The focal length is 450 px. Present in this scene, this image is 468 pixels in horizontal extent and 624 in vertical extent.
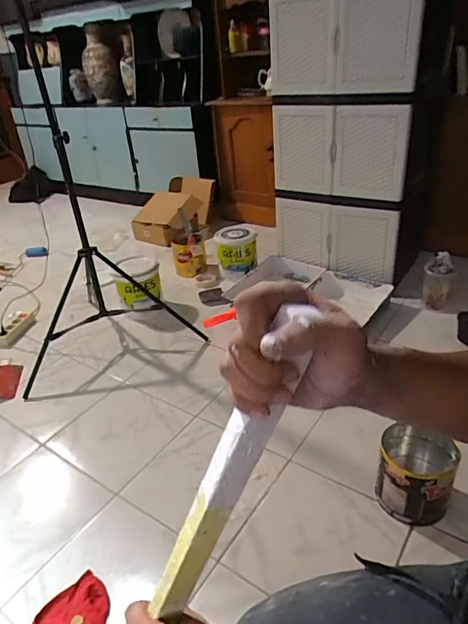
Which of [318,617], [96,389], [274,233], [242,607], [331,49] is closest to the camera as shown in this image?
[318,617]

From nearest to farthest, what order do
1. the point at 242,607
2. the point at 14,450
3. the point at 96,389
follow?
the point at 242,607 < the point at 14,450 < the point at 96,389

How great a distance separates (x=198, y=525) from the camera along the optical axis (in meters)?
0.380

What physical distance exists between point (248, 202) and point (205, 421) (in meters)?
1.631

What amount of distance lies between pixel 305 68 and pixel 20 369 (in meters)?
1.490

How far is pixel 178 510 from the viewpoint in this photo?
98.8cm

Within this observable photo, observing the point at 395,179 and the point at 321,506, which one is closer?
the point at 321,506

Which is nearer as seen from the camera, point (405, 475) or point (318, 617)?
point (318, 617)

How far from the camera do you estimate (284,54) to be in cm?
168.4

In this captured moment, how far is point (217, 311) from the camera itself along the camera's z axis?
5.722 ft

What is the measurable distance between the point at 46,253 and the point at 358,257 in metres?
1.616

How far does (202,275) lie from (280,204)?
0.472 meters

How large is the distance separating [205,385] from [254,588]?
0.614m

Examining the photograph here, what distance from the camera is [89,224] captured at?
2.694 m

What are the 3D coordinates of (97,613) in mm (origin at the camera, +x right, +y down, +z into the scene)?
(-251, 555, 820)

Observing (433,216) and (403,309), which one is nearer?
(403,309)

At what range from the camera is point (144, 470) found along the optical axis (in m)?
1.104

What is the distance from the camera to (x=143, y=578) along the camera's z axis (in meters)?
0.875

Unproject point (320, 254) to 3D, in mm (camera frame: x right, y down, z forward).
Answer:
(368, -244, 1902)

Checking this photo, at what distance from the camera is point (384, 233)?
172.0 cm

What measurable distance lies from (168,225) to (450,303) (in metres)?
1.409

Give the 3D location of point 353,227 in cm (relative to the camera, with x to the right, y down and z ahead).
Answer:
(47.2, -33.6, 176.1)

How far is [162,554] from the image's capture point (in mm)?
922
